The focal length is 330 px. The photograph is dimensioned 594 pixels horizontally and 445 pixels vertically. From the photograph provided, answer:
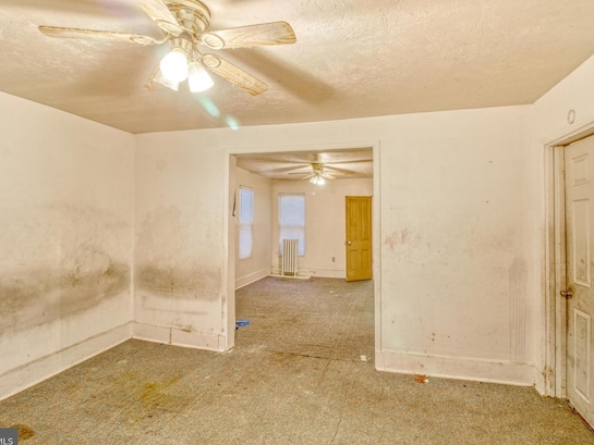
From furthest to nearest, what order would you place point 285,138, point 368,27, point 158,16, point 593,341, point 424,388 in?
point 285,138
point 424,388
point 593,341
point 368,27
point 158,16

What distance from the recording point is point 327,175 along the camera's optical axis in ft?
23.2

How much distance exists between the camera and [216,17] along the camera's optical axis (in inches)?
63.6

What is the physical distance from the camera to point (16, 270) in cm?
270

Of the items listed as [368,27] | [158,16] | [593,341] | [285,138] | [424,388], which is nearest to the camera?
[158,16]

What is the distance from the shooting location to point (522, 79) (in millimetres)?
2369

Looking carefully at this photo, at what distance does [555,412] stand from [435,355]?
87cm

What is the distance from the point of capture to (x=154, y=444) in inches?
81.6

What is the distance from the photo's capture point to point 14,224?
2.68m

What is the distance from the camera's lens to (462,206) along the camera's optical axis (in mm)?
3005

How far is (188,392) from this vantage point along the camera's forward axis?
2692 mm

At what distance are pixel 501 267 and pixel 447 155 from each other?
42.8 inches

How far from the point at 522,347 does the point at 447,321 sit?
611 millimetres

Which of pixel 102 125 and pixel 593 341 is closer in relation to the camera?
pixel 593 341

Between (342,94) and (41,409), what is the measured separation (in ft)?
10.8

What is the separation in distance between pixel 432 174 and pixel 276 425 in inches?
95.3

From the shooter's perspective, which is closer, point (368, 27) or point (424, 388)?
point (368, 27)

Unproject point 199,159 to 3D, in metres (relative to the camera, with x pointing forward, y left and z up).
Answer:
(3.68, 1.08, 0.71)

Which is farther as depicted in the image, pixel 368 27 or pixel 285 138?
pixel 285 138

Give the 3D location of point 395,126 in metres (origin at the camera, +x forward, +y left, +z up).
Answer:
(3.15, -0.92, 0.91)

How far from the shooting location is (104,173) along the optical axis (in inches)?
138

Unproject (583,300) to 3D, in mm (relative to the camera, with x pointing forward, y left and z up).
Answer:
(2416, -2041, -557)

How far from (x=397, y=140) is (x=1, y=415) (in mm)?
3814
